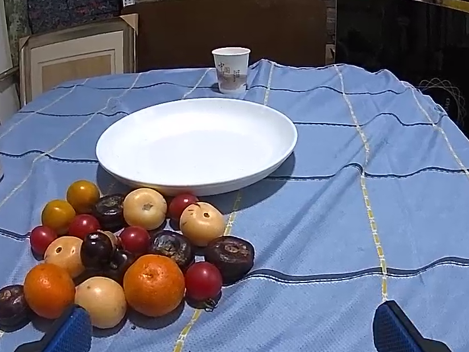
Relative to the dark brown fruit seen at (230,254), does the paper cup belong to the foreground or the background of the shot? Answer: the background
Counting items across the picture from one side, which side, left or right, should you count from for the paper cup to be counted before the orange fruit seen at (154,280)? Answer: right
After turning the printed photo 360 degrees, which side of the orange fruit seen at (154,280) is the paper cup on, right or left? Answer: right
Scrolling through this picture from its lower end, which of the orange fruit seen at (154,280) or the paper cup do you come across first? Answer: the orange fruit
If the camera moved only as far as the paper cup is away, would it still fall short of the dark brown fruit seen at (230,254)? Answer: no
